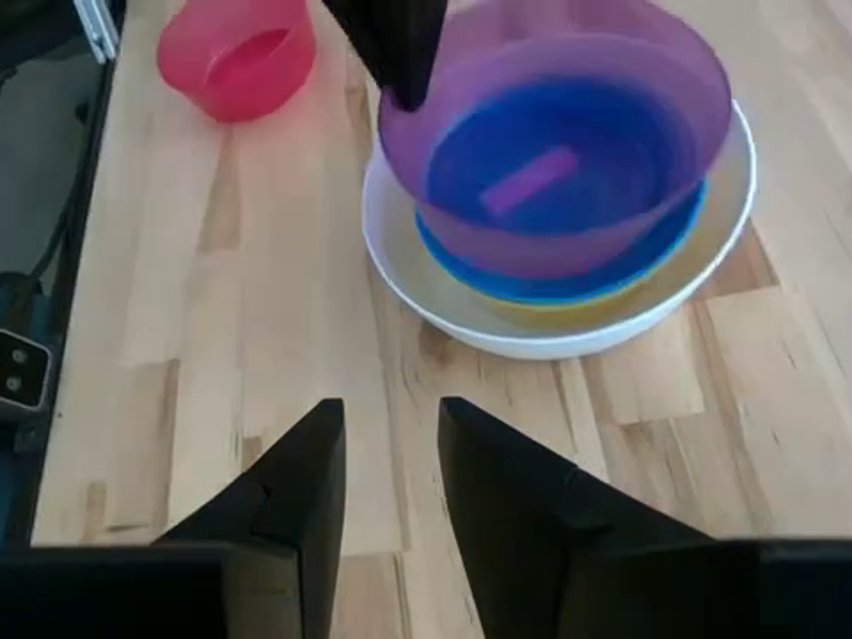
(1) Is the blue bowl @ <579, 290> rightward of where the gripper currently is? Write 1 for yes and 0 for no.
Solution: 1
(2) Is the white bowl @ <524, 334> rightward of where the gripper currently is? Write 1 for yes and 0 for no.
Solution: 1
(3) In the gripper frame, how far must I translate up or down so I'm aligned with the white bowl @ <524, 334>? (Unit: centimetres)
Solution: down by 3.0 cm
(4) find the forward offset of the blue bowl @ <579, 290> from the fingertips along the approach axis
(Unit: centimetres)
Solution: 10.9 cm
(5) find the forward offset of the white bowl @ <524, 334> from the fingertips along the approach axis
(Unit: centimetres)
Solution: 11.9 cm
